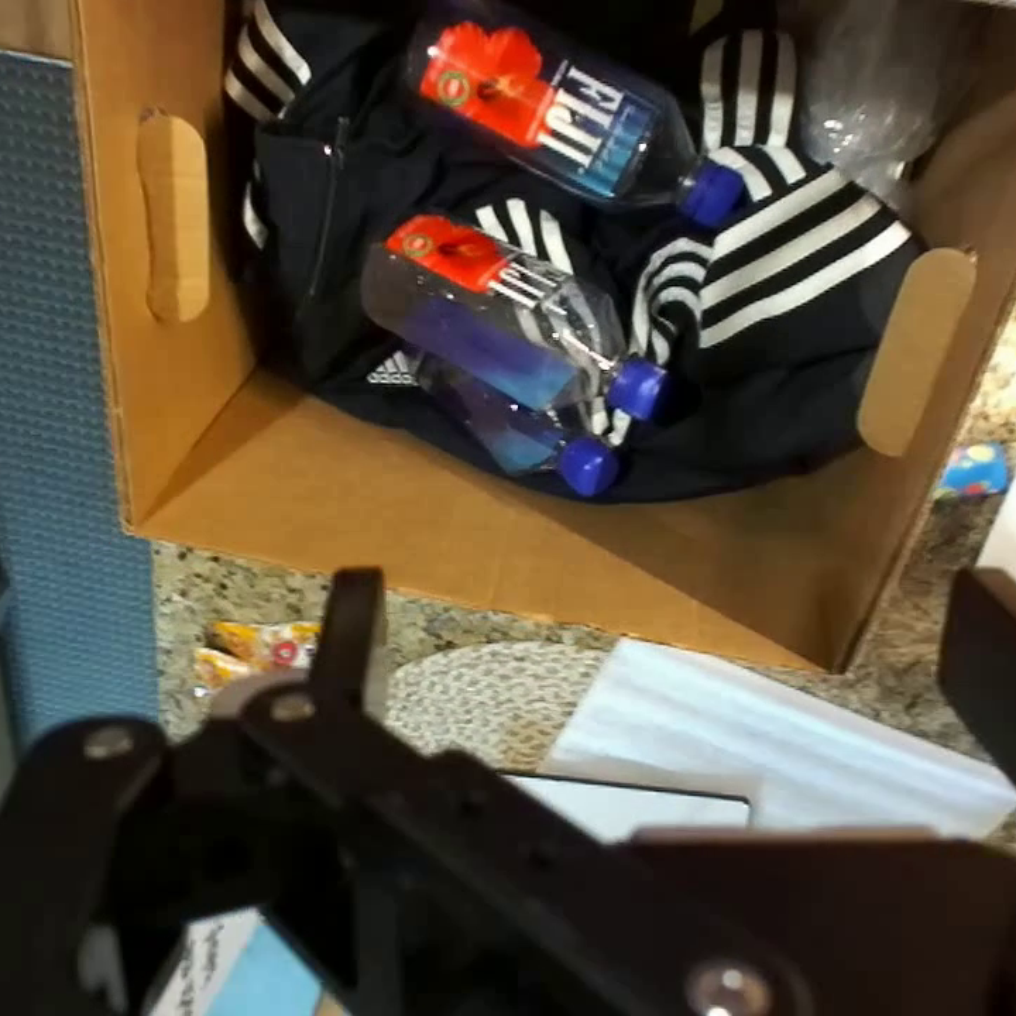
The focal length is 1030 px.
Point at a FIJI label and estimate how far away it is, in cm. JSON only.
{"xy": [569, 117], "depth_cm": 50.2}
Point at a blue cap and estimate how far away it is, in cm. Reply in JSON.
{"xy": [589, 456], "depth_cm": 57.7}
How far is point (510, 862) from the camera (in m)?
0.085
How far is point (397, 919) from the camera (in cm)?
9.7
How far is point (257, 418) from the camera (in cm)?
66.5
